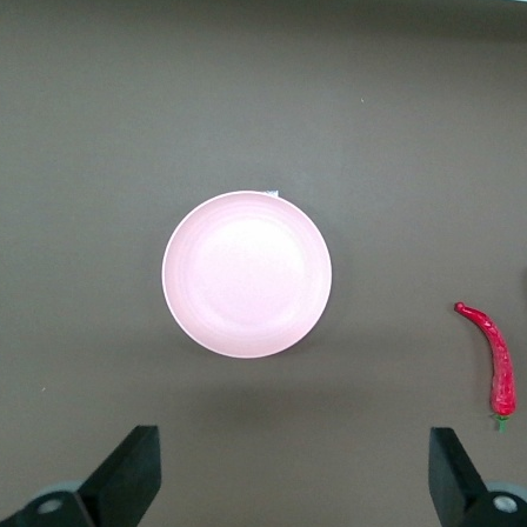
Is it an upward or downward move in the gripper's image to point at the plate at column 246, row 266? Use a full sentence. From the wrist cam's viewpoint, getting the tool on the plate at column 246, row 266 means going up.
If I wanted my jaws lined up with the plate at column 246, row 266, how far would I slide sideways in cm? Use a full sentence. The off-center distance of the plate at column 246, row 266 from the gripper centerline is 8.6 centimetres left.
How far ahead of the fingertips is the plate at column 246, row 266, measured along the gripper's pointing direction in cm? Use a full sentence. The forward offset of the plate at column 246, row 266 from the gripper's fingertips along the approach axis is 39.7 centimetres.
